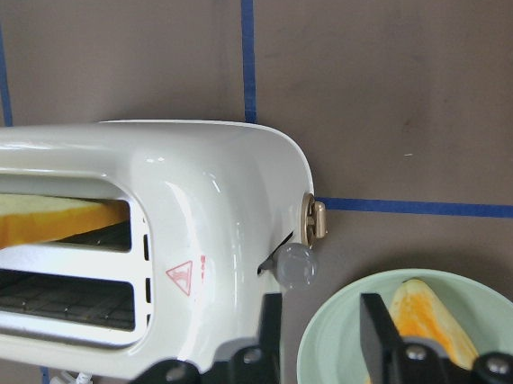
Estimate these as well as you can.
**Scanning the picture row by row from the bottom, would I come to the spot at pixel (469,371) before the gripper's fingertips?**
yes

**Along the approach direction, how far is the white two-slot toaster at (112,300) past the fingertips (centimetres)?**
roughly 7.7 centimetres

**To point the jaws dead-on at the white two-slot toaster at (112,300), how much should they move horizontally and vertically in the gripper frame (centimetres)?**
11.4 centimetres left / 2.4 centimetres down

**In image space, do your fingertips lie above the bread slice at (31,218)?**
no

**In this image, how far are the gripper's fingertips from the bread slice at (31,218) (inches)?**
roughly 4.8 inches

